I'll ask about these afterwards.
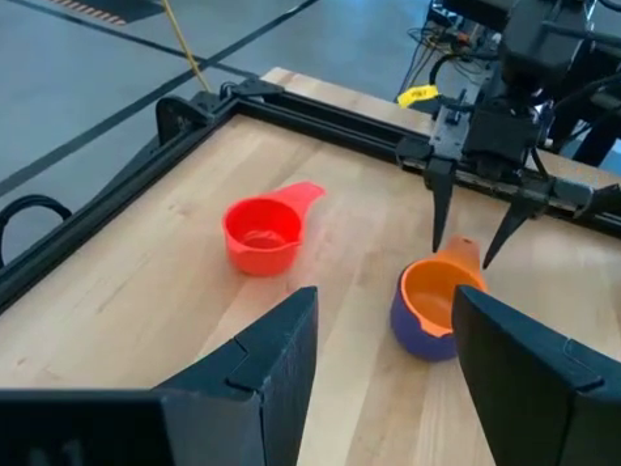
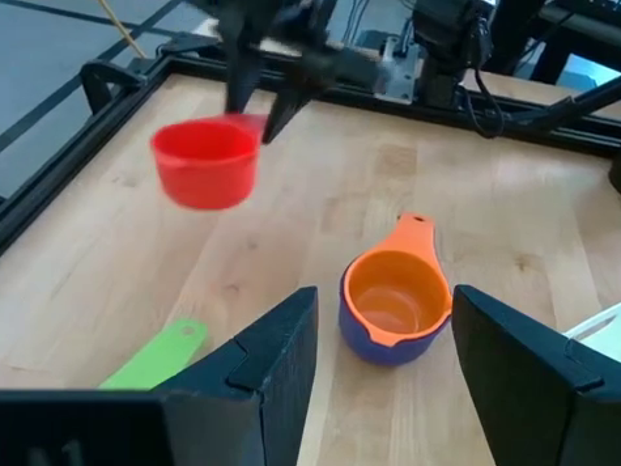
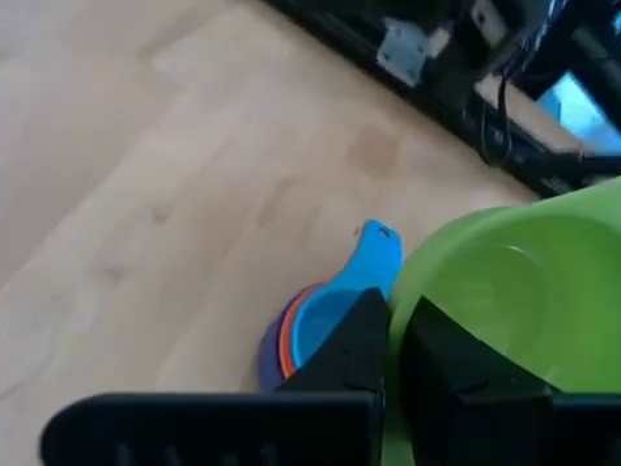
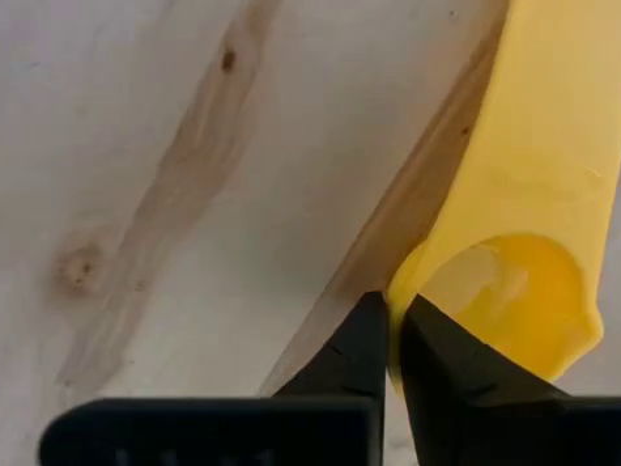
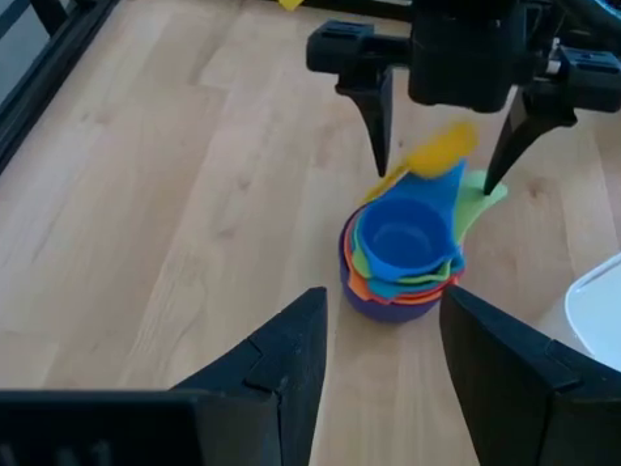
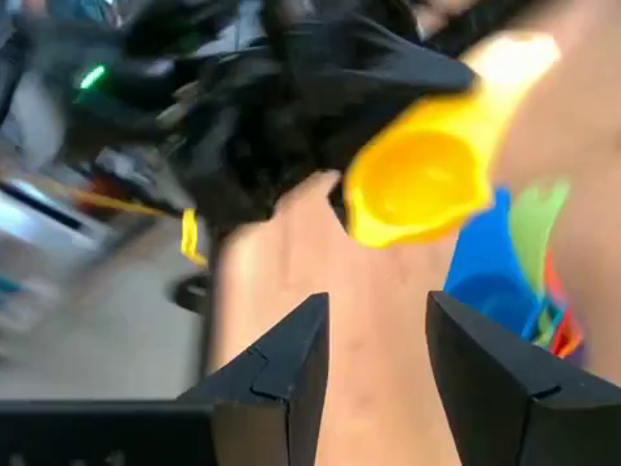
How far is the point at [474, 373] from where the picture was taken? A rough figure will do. The point at [474, 373] sits about 77 millimeters away.
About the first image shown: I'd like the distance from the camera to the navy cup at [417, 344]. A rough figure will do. About 346 millimeters from the camera.
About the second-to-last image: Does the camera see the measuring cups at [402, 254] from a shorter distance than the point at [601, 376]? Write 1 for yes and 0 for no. 0
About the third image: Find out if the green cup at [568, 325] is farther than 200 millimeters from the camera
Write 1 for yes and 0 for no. 0
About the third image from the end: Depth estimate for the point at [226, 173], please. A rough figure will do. Around 90 millimeters.
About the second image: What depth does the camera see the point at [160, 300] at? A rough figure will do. Depth: 353 millimeters.
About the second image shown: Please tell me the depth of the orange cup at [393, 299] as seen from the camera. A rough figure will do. 347 millimeters.
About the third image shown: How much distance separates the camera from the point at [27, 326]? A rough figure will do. 231 millimeters, roughly.
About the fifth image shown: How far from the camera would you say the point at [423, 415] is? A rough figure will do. I'd estimate 273 millimeters.
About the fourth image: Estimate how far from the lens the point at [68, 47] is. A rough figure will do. Its depth is about 77 millimeters.
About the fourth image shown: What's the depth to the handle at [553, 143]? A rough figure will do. Approximately 83 millimeters.
